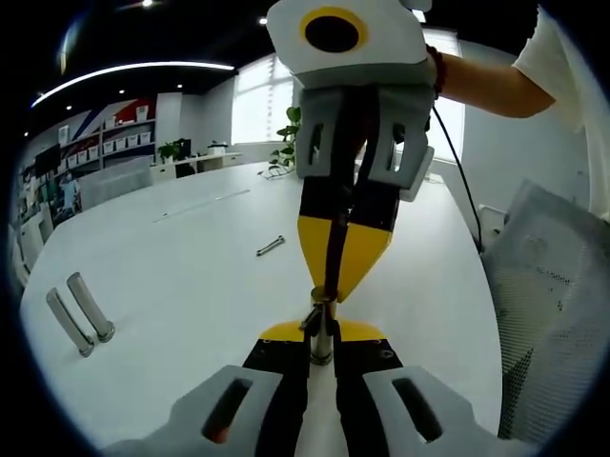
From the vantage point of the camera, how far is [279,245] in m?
0.27

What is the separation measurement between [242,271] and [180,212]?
11.38 inches

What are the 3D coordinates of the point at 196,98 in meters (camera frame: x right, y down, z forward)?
(-3.272, -3.577, 3.736)

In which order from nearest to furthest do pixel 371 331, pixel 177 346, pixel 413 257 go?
pixel 371 331, pixel 177 346, pixel 413 257

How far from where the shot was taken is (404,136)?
9.1cm

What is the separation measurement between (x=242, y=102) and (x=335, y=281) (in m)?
4.36

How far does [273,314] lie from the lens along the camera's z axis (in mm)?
159

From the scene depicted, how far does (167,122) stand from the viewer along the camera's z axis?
3.31 metres

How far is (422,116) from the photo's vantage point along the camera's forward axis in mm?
82

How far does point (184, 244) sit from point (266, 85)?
3.77m

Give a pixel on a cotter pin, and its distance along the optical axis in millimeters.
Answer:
(315,310), 99 millimeters

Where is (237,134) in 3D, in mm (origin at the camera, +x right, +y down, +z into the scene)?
(-1669, -2001, 3535)

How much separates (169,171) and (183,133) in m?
2.84

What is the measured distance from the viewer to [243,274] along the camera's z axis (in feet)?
0.68

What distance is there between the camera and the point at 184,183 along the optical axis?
69.4cm

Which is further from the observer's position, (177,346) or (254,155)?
(254,155)

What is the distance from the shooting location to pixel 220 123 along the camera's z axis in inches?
144.92

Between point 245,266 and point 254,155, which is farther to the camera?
point 254,155
